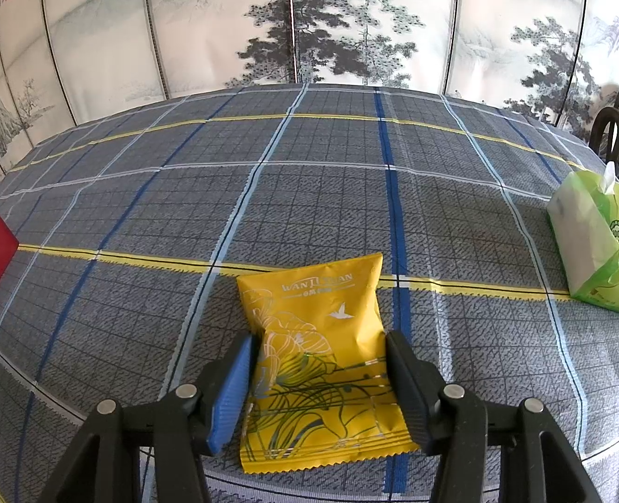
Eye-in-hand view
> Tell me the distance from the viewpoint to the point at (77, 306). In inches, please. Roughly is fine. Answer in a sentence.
The estimated depth of the point at (77, 306) from the camera is 6 in.
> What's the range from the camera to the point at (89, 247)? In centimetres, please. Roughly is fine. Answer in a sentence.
From where the picture was taken, the point at (89, 247) is about 18 cm away.
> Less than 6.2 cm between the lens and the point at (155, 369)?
no
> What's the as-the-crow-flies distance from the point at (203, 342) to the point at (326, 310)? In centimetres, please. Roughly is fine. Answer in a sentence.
Going straight from the point at (203, 342) to the point at (326, 310) covers 6 cm.
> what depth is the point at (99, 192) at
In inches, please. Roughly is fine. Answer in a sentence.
The distance between the lens and the point at (99, 192) is 9 in.
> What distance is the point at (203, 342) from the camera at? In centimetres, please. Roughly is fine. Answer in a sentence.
The point at (203, 342) appears at a camera distance of 13 cm.
